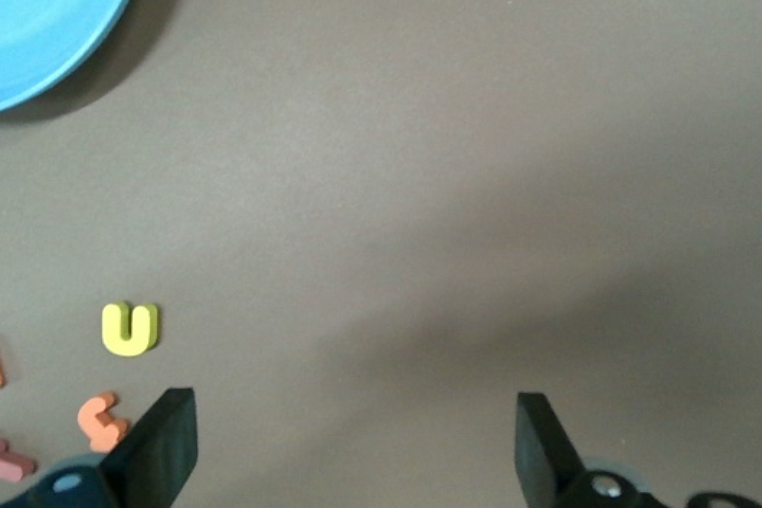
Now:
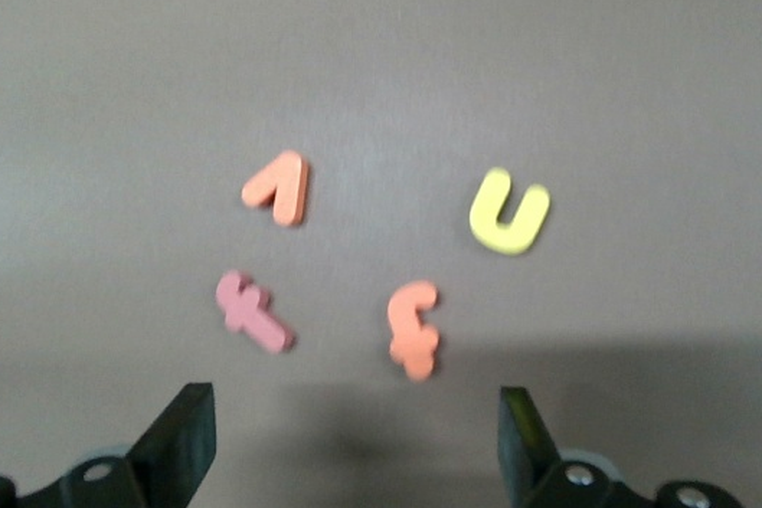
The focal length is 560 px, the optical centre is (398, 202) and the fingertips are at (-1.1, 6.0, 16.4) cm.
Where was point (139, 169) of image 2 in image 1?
out of view
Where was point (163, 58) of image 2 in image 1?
out of view
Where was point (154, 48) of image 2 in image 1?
out of view
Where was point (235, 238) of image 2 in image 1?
out of view
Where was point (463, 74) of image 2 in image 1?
[64, 238]
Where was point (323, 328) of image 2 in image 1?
[50, 450]
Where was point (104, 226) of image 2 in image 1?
out of view
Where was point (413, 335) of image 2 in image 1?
[101, 432]
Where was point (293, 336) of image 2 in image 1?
[33, 463]
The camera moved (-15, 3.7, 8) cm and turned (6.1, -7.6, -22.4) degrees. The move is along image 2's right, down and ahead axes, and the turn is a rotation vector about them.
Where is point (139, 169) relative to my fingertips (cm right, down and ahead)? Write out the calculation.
Same point in image 1: out of view, so can't triangulate
Estimated depth ≈ 22.4 cm
Right of the camera = (x - centre x) · depth / focal length = (139 - 398) · 22.4 / 560 = -10.4 cm
Down from the camera = (y - centre y) · depth / focal length = (169 - 202) · 22.4 / 560 = -1.3 cm
Offset = (right, down, depth) - fingertips = (-10.4, -1.3, 22.4) - (-1.1, 6.0, 16.4) = (-9.3, -7.3, 6.0) cm
Between the fingers? no
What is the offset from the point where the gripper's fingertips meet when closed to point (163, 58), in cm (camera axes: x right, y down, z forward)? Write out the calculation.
Same point in image 1: out of view, so can't triangulate
Estimated depth ≈ 22.8 cm
Right of the camera = (x - centre x) · depth / focal length = (163 - 398) · 22.8 / 560 = -9.6 cm
Down from the camera = (y - centre y) · depth / focal length = (58 - 202) · 22.8 / 560 = -5.9 cm
Offset = (right, down, depth) - fingertips = (-9.6, -5.9, 22.8) - (-1.1, 6.0, 16.4) = (-8.5, -11.9, 6.4) cm
Between the fingers? no
